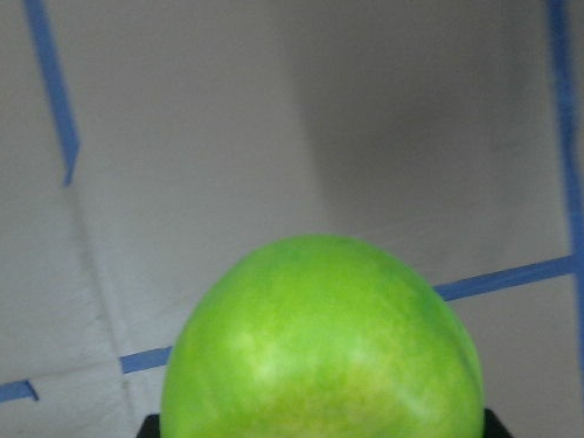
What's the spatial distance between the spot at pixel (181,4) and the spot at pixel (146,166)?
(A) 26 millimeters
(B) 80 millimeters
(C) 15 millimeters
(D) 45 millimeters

(B) 80 millimeters

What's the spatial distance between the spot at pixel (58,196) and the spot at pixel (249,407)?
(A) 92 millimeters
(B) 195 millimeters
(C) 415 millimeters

(B) 195 millimeters

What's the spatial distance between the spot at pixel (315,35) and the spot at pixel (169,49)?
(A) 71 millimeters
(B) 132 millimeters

(A) 71 millimeters

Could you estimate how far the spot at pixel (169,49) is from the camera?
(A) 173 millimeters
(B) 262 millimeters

(B) 262 millimeters

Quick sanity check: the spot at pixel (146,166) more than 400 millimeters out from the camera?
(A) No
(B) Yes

(A) No

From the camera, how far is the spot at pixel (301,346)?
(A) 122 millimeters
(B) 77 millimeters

(A) 122 millimeters

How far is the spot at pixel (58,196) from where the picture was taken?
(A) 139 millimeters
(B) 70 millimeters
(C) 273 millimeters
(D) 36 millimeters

(C) 273 millimeters

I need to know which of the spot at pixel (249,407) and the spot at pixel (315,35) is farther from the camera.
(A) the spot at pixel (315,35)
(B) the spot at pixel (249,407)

(A) the spot at pixel (315,35)

